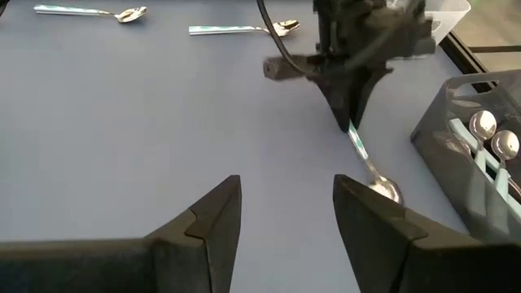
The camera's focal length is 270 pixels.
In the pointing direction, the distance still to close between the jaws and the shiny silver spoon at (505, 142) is 0.204 metres.
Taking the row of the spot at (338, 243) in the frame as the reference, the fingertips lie above it.
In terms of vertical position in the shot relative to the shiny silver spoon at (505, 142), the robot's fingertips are further down.
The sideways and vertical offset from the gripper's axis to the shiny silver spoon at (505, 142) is 0.285 metres right and 0.050 metres down.
